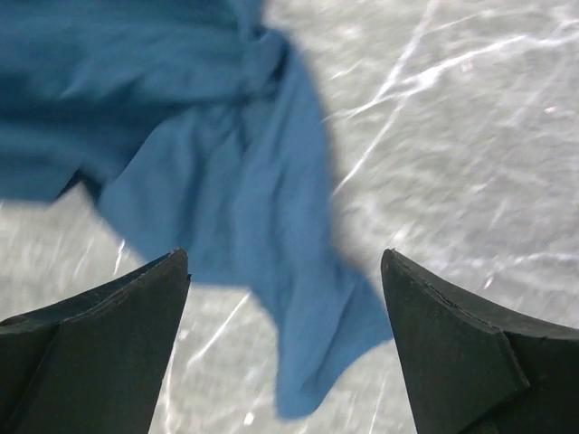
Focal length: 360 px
**Question:** Need depth of point (56, 36) from the camera. Measure in centimeters. Format: JSON
**Answer:** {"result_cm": 30.1}

**Question:** For this image, determine the depth of point (436, 114). Measure in centimeters. Format: JSON
**Answer:** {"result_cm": 30.4}

**Question:** At what distance from the camera does point (36, 408) appear? Measure in centimeters. Format: JSON
**Answer:** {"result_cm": 6.6}

